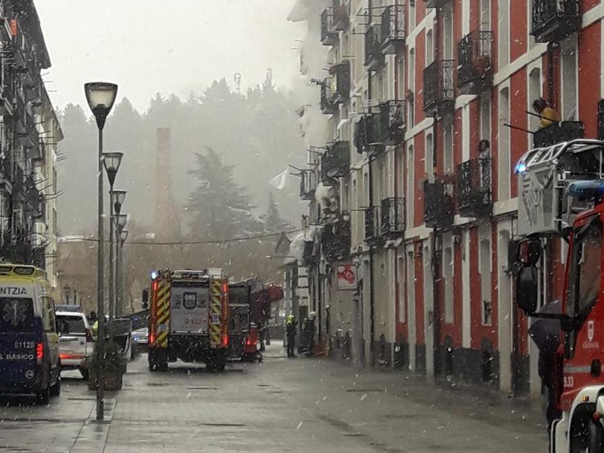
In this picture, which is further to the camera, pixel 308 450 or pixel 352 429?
pixel 352 429

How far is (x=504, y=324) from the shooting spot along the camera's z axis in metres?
31.9

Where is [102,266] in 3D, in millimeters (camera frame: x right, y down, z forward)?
(-3344, 675, 24819)

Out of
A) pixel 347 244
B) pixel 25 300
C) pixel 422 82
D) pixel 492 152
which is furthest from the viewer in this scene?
pixel 347 244

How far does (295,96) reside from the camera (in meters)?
79.3

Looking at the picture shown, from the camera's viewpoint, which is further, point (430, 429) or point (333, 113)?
point (333, 113)

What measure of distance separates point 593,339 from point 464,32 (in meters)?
25.6

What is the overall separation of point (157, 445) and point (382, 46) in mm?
30224

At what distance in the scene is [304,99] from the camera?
7420 cm

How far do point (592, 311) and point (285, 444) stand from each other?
8407mm

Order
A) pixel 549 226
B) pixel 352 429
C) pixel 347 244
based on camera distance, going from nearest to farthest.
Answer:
pixel 549 226, pixel 352 429, pixel 347 244

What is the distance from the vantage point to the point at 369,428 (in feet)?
71.9

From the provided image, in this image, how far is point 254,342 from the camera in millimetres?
54727

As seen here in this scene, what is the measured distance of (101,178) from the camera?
973 inches

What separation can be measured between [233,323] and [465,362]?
1765cm

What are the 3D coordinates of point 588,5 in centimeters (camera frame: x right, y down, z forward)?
(497, -383, 2586)

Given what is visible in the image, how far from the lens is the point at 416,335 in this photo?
4325 cm

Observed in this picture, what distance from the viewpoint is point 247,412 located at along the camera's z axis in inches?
1004

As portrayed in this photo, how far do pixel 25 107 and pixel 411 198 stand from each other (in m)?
28.2

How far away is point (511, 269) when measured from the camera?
99.2 ft

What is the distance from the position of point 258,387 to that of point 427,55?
11.9 metres

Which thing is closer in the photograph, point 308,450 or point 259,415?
point 308,450

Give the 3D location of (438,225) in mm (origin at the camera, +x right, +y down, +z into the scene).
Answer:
(3457, -34, 37662)
